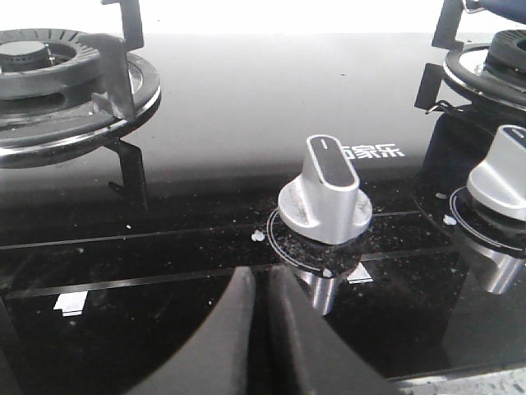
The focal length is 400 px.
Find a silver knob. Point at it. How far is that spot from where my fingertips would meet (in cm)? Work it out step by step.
Where the fingertips would meet: pixel (262, 296), depth ~ 11.6 cm
Silver knob: pixel (322, 205), depth ~ 16.3 cm
Ahead = object depth - fingertip depth = 16.3 - 11.6 = 4.7 cm
Right of the fingertips ~ 2.4 cm
Down from the fingertips ~ -2.3 cm
Straight-line distance = sqrt(ahead**2 + right**2 + down**2) = sqrt(4.7**2 + 2.4**2 + (-2.3)**2) = 5.8 cm
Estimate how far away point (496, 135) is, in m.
0.200
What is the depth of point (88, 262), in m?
0.176
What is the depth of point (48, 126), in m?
0.246
